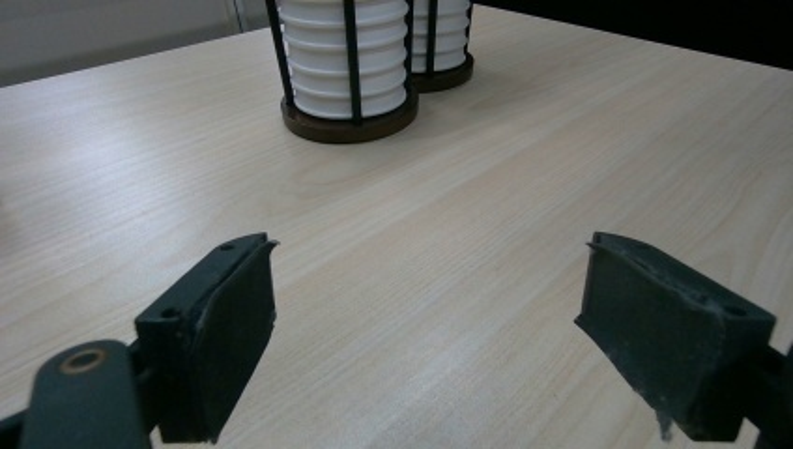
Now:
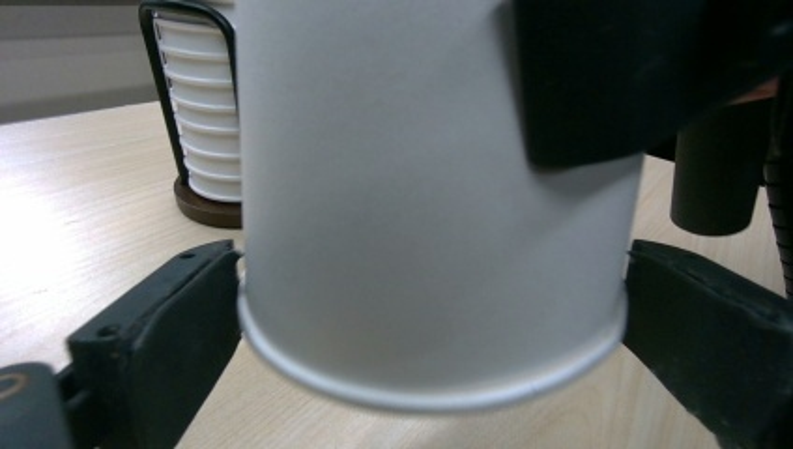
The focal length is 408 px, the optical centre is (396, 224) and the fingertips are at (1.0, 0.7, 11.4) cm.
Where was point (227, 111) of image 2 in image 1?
[337, 27]
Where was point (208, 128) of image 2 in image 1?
[317, 45]
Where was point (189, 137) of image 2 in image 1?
[296, 55]
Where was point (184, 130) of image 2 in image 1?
[290, 48]
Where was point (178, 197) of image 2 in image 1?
[286, 116]
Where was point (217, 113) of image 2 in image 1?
[327, 29]
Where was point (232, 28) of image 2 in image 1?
out of view
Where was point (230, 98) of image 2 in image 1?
[340, 13]
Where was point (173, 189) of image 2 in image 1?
[280, 109]
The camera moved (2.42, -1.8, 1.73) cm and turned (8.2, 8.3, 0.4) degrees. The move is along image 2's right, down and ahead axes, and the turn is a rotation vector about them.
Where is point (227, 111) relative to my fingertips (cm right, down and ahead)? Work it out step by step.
Match in image 1: (337, 27)
Lens distortion: small
Corrected for the turn = (337, 27) rotated by (-8.2, -8.3, -0.4) degrees = (279, 91)
Parallax in x = 279 − 227 = 52 px
Pixels from centre = 279 − 396 = -117 px
Depth = (focal length × move right − pixels from centre × move ahead) ÷ parallax = (408 × 2.42 − (-117) × 1.73) ÷ 52 = (987.36 − (-202.41)) ÷ 52 = 1189.77 ÷ 52 = 22.9 cm
Right of the camera = (x − centre x) × depth ÷ focal length = (227 − 396) × 22.9 ÷ 408 = -9.5 cm
Down from the camera = (y − centre y) × depth ÷ focal length = (111 − 224) × 22.9 ÷ 408 = -6.3 cm
From the fingertips = (right, down, depth) − fingertips = (-9.5, -6.3, 22.9) − (1.0, 0.7, 11.4) = (-10.5, -7.0, 11.5) cm
Would closing now pinch that exact spot? no
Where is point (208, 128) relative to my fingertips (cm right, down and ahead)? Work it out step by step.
Match in image 1: (317, 45)
Lens distortion: small
Corrected for the turn = (317, 45) rotated by (-8.2, -8.3, -0.4) degrees = (258, 106)
Parallax in x = 258 − 208 = 50 px
Pixels from centre = 258 − 396 = -138 px
Depth = (focal length × move right − pixels from centre × move ahead) ÷ parallax = (408 × 2.42 − (-138) × 1.73) ÷ 50 = (987.36 − (-238.74)) ÷ 50 = 1226.1 ÷ 50 = 24.5 cm
Right of the camera = (x − centre x) × depth ÷ focal length = (208 − 396) × 24.5 ÷ 408 = -11.3 cm
Down from the camera = (y − centre y) × depth ÷ focal length = (128 − 224) × 24.5 ÷ 408 = -5.8 cm
From the fingertips = (right, down, depth) − fingertips = (-11.3, -5.8, 24.5) − (1.0, 0.7, 11.4) = (-12.3, -6.5, 13.1) cm
Would closing now pinch that exact spot? no
